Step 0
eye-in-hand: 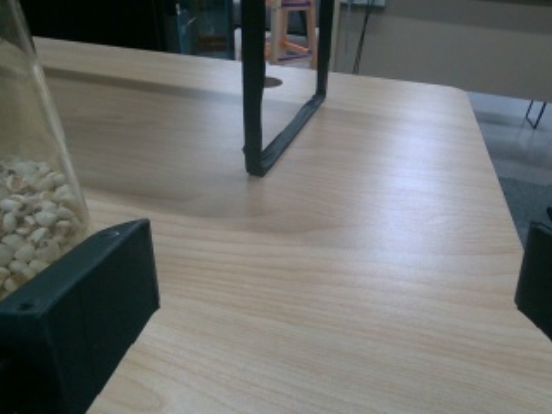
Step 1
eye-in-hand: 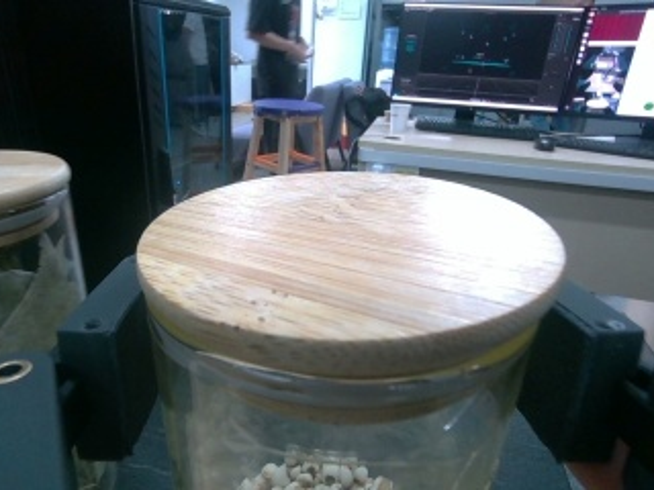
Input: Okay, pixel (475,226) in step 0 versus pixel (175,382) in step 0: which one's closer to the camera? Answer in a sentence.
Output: It looks like pixel (175,382) in step 0 is nearer.
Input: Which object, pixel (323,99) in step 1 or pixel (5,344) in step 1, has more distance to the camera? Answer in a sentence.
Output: That's pixel (323,99) in step 1.
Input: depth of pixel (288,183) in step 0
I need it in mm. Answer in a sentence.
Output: It's roughly 268 mm from the lens.
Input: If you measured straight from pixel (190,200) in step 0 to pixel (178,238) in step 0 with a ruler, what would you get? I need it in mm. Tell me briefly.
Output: About 39 mm apart.
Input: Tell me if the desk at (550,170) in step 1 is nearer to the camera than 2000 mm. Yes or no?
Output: Yes.
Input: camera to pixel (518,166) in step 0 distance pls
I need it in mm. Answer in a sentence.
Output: I'd say 1574 mm.
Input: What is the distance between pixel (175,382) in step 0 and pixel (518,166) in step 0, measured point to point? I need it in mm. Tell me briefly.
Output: Around 1825 mm.
